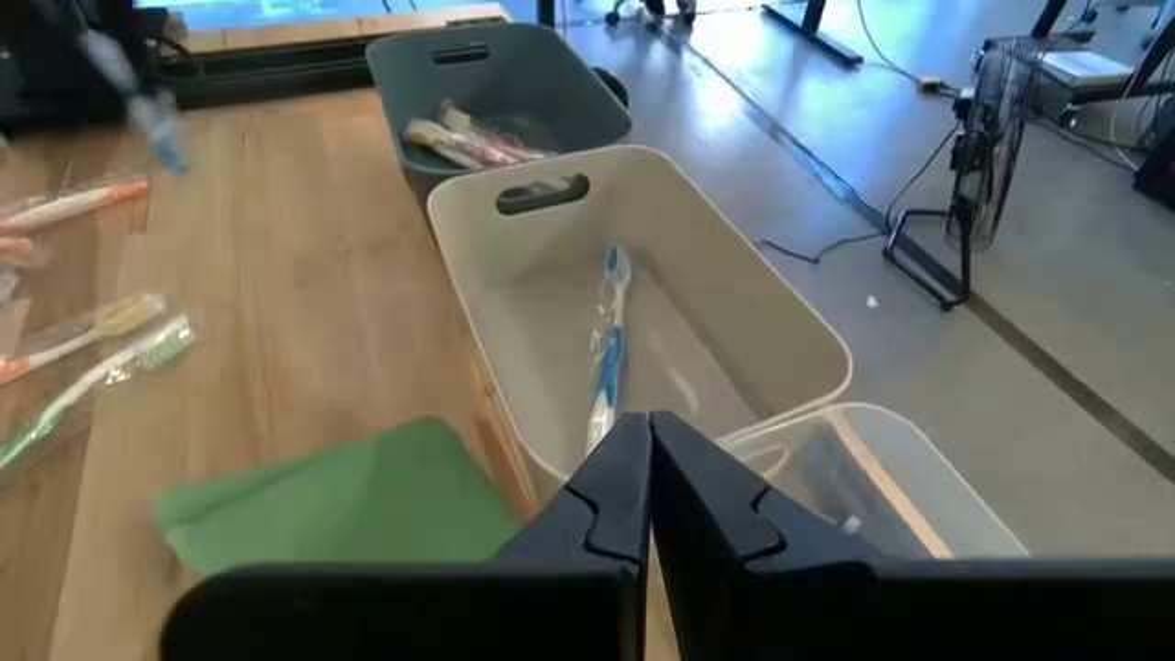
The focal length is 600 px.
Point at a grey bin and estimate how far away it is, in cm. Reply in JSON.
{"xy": [503, 67], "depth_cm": 48.4}
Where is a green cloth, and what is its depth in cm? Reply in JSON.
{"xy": [390, 498], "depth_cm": 26.1}
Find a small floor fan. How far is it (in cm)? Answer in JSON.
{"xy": [994, 107], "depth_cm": 149.7}
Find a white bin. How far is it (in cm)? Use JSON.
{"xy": [737, 357], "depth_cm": 32.1}
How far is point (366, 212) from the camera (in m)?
0.42
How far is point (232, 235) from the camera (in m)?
0.40
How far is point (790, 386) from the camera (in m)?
0.28
